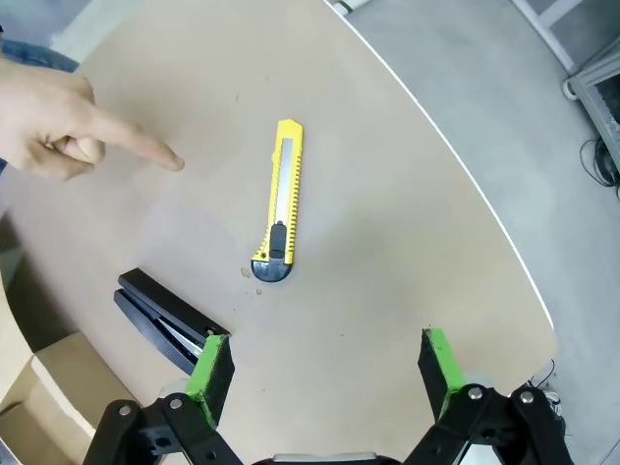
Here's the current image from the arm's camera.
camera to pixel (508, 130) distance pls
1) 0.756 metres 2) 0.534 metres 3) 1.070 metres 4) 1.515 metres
3
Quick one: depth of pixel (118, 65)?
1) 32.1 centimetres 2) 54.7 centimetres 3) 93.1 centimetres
1
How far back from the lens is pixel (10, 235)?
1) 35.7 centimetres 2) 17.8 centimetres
1
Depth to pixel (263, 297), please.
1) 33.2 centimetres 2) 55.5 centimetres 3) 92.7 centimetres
1
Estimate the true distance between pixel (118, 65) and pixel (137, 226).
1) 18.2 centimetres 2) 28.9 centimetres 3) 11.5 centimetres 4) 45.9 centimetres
1
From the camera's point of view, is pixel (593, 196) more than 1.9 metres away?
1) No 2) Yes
1
